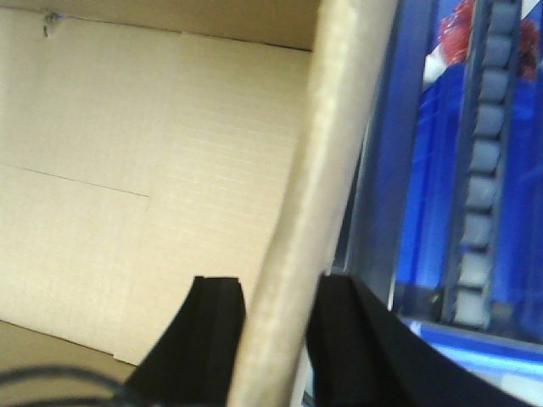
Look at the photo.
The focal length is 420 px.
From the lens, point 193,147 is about 32.0 cm away.
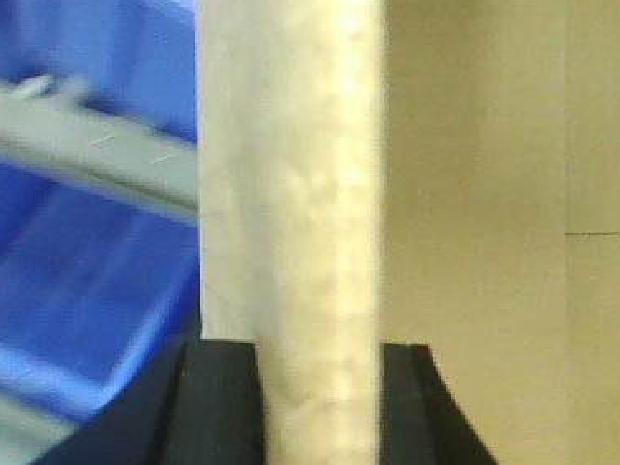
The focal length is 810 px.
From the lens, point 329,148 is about 8.0 cm away.
